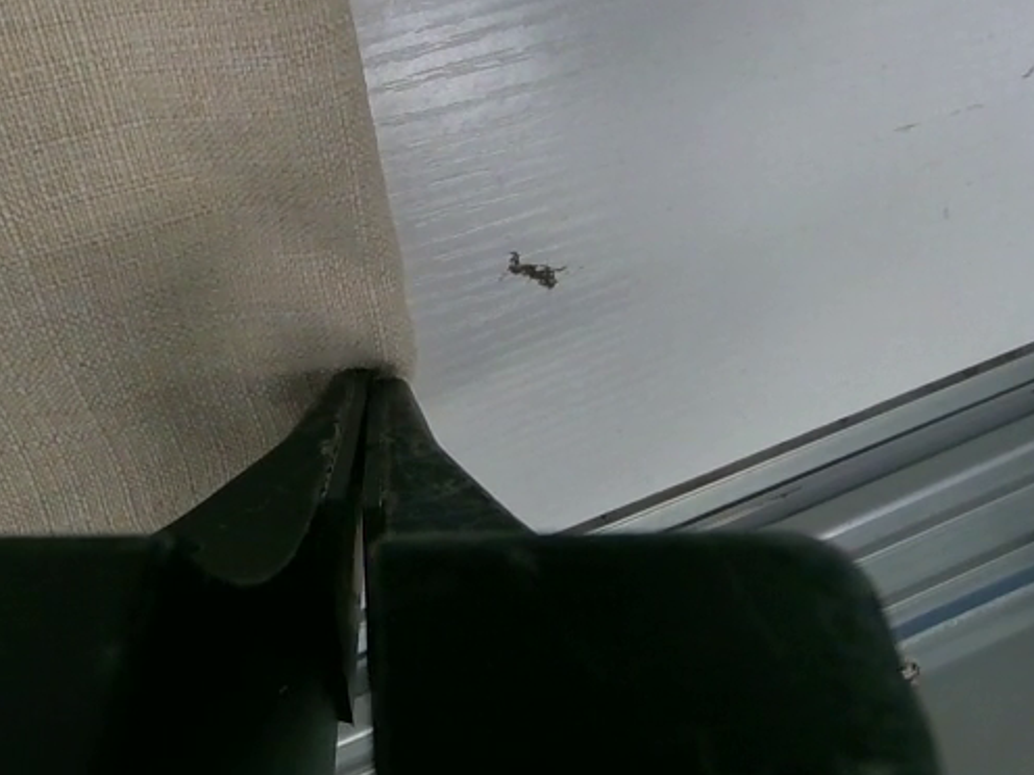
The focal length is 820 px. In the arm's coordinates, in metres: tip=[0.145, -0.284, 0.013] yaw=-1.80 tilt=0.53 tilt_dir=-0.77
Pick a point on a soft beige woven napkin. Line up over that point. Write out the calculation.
Soft beige woven napkin: pixel (59, 223)
Spot straight below the gripper: (364, 381)
Offset right in the picture ≈ -0.047 m
Offset up in the picture ≈ 0.037 m
Picture right, in the arm's axes = (cos(yaw), sin(yaw)) = (cos(-1.80), sin(-1.80)) = (-0.227, -0.974)
Picture up, in the arm's axes = (-sin(yaw), cos(yaw)) = (0.974, -0.227)
Move = offset right × picture right + offset up × picture up = -0.047 × (-0.227, -0.974) + 0.037 × (0.974, -0.227) = (0.047, 0.037) m
Goal = tip + move = (0.145, -0.284) + (0.047, 0.037) = (0.192, -0.247) m
Length of the move = √(0.047² + 0.037²) = 0.060 m
Already lined up (within 0.02 m)? 0.060 ≥ 0.02, so no
